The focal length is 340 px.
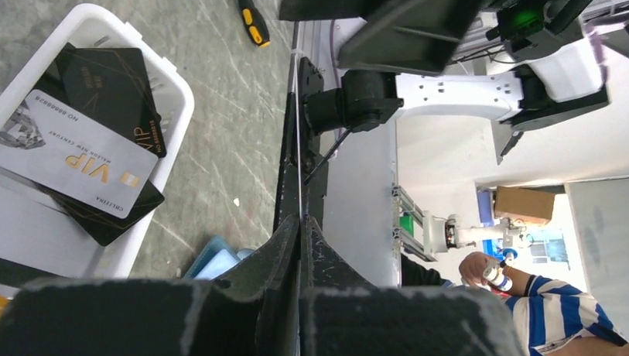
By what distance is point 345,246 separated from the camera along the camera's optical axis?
62.8 centimetres

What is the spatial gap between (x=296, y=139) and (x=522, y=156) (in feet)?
6.093

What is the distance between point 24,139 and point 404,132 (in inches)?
63.76

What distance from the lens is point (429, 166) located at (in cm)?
212.6

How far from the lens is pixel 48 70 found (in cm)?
22.2

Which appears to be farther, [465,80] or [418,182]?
[418,182]

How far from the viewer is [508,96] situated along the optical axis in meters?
0.480

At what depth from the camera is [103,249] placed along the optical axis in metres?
0.233

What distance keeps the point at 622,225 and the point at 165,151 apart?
284.3cm

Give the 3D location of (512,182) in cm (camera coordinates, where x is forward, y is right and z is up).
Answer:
(234.8, 140.4, -3.1)

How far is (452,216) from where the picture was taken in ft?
3.725

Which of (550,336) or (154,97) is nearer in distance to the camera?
(154,97)

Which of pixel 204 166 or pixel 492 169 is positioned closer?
pixel 204 166

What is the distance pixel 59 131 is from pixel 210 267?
0.162m

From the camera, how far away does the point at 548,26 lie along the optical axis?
280 millimetres

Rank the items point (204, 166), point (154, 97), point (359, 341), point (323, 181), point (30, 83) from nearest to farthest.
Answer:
point (359, 341) → point (30, 83) → point (154, 97) → point (204, 166) → point (323, 181)

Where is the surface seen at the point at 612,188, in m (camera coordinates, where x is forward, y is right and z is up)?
(2.206, 1.994, -0.070)

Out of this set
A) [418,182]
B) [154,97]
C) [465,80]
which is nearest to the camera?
[154,97]

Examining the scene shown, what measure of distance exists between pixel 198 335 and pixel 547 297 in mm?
1275

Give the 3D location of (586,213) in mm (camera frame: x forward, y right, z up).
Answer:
(2234, 1848, -239)

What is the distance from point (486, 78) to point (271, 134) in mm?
320

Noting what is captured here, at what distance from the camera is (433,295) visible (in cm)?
3.3

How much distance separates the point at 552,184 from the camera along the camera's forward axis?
2.380m
